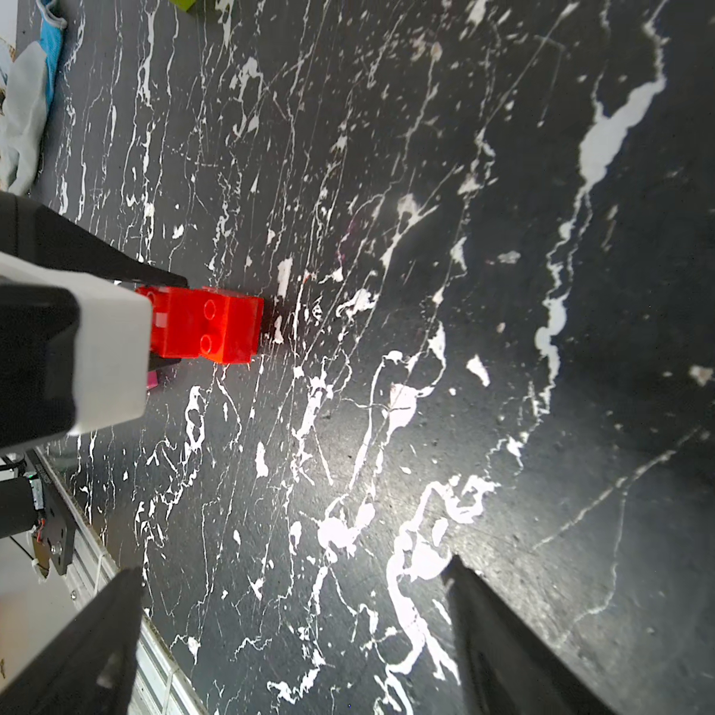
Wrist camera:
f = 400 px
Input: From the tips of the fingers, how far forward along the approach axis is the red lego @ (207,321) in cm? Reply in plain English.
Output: About 12.4 cm.
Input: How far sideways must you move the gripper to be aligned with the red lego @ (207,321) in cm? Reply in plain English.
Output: Roughly 4.6 cm to the left.
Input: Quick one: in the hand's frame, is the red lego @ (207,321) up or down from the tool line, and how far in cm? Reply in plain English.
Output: That's 1.6 cm up, gripper frame.
